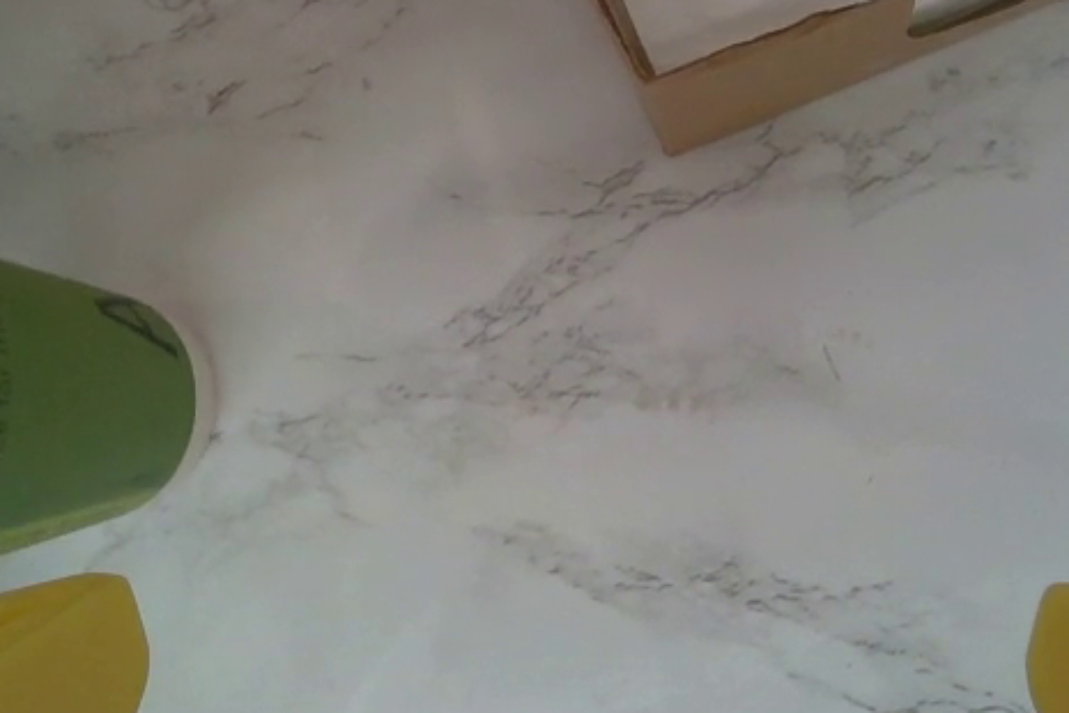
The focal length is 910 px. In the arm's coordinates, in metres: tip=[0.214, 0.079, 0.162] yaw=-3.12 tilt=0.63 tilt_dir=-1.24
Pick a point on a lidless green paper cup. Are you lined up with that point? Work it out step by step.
Lidless green paper cup: pixel (63, 394)
Spot straight below the gripper: (713, 505)
Offset right in the picture ≈ -0.140 m
Offset up in the picture ≈ 0.027 m
Picture right, in the arm's axes = (cos(yaw), sin(yaw)) = (cos(-3.12), sin(-3.12)) = (-1.000, -0.022)
Picture up, in the arm's axes = (-sin(yaw), cos(yaw)) = (0.022, -1.000)
Move = offset right × picture right + offset up × picture up = -0.140 × (-1.000, -0.022) + 0.027 × (0.022, -1.000) = (0.141, -0.024) m
Goal = tip + move = (0.214, 0.079) + (0.141, -0.024) = (0.355, 0.055) m
Length of the move = √(0.141² + (-0.024)²) = 0.143 m
Lined up (within 0.02 m)? 0.143 ≥ 0.02, so no
